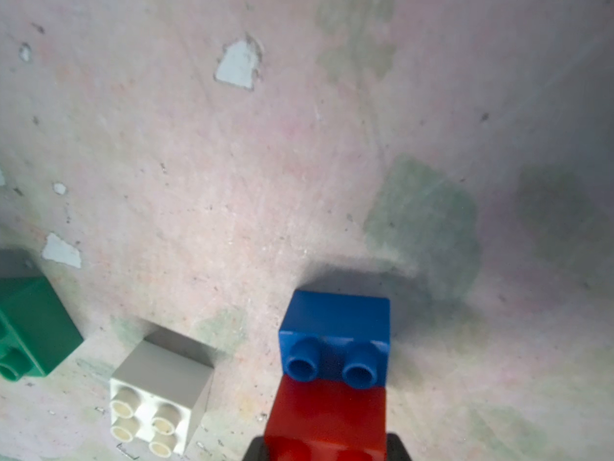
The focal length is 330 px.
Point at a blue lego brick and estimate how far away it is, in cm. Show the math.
Location: (334, 334)
Endpoints: (279, 335), (390, 345)
Size in pixels = √((390 - 279)² + (345 - 335)²) = 111 px
True size ≈ 3.1 cm
Depth = focal length · true size / size in pixels = 330 · 3.1 / 111 = 9.2 cm
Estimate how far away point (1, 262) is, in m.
0.131
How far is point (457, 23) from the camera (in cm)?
7.0
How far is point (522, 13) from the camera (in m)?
0.068
